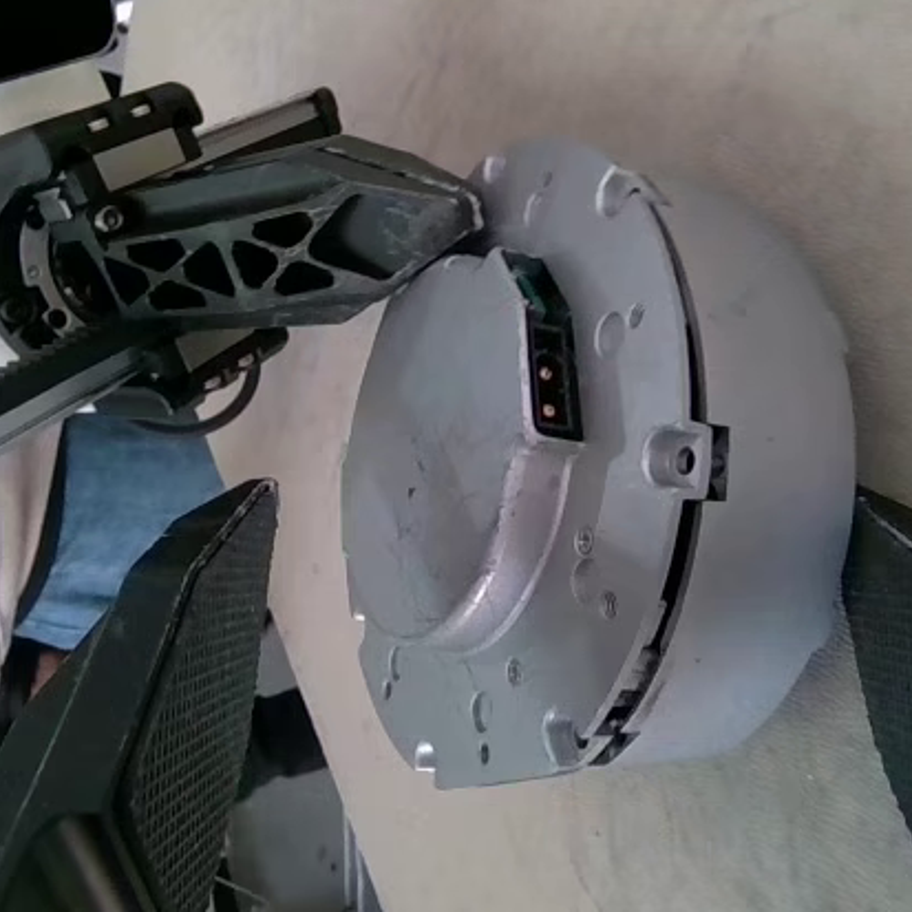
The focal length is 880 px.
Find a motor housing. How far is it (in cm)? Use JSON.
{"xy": [749, 493], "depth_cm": 8.5}
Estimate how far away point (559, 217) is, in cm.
10.5
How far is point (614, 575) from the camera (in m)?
0.09
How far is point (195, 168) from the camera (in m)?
0.15
